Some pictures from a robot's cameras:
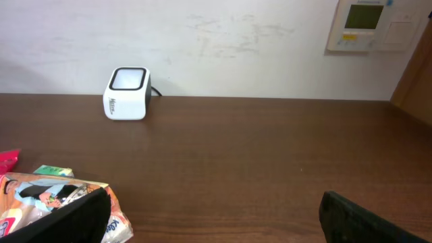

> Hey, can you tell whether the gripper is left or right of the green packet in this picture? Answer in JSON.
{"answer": "right"}
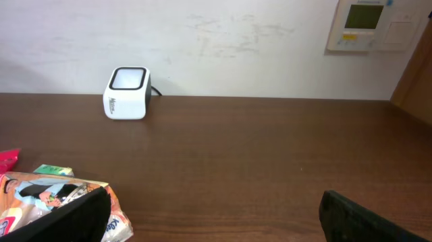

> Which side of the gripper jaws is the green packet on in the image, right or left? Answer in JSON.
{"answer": "left"}
